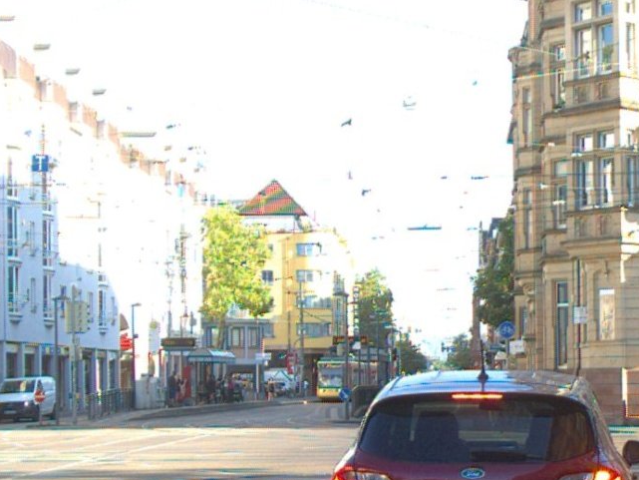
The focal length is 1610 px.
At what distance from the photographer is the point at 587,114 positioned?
49.7m

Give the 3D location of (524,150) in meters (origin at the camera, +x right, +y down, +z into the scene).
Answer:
(8.29, -3.48, 64.95)

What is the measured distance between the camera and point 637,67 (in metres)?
49.3

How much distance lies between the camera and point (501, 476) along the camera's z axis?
761 cm

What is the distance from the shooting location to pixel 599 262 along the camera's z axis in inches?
1953

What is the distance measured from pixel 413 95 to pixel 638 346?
10.7 metres

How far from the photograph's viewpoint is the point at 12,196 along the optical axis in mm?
80353

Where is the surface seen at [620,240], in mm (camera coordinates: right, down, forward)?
(9138, 6, 48407)

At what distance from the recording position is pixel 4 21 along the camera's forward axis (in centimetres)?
8036

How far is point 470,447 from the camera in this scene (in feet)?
25.1

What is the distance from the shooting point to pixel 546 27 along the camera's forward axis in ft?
186

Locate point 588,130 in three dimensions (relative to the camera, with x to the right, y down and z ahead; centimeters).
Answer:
(837, -326, 4982)

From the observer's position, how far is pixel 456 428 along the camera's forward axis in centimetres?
772
